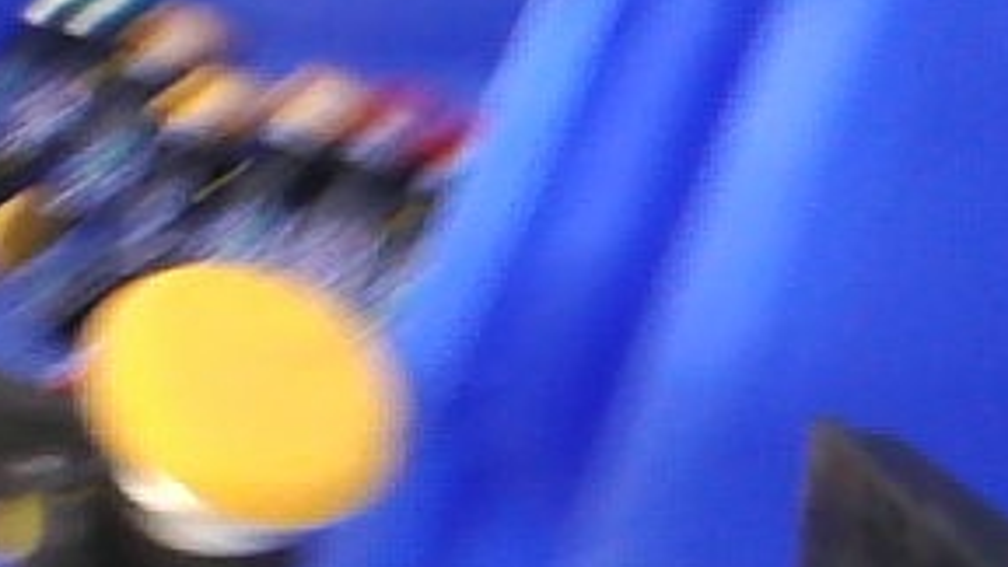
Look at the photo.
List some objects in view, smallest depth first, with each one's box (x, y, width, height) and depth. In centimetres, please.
- small bottle with colored cap: [178, 66, 190, 196]; 53.8 cm
- small bottle with colored cap: [28, 70, 231, 270]; 57.1 cm

